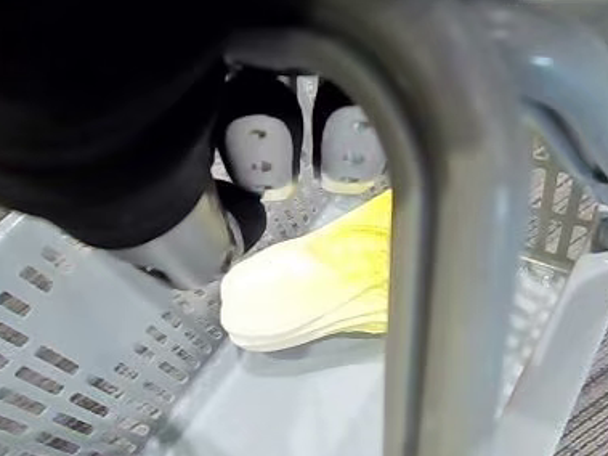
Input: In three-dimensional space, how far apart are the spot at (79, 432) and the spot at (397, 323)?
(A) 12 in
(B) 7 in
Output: (A)
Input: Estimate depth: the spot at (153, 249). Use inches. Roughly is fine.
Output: 4 in
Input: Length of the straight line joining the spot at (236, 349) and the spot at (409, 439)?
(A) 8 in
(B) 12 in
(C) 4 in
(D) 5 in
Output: (B)
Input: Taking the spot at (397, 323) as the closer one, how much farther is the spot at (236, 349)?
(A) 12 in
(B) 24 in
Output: (A)
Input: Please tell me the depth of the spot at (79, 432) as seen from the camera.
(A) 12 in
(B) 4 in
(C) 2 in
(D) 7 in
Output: (A)
